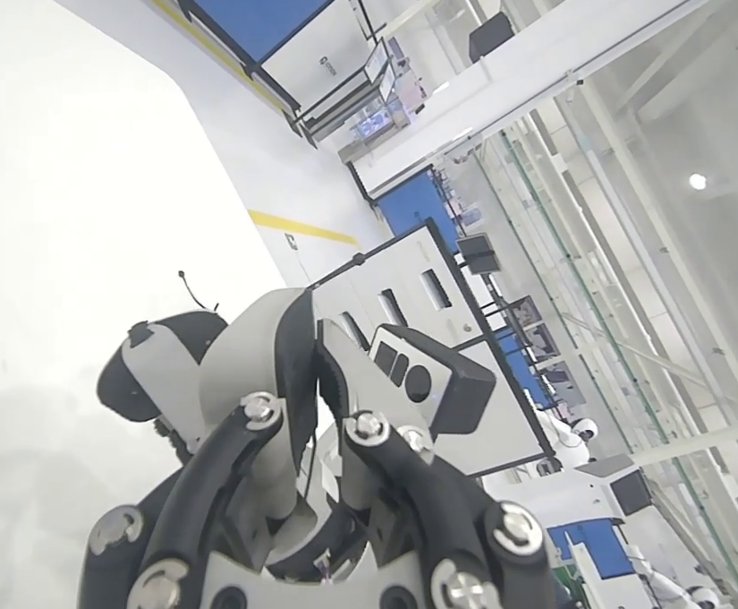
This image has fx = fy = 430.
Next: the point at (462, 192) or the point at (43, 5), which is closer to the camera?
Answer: the point at (43, 5)
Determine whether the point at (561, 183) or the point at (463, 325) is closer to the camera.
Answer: the point at (463, 325)
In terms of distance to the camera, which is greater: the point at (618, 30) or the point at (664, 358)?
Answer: the point at (664, 358)
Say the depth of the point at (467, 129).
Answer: 3.47 m
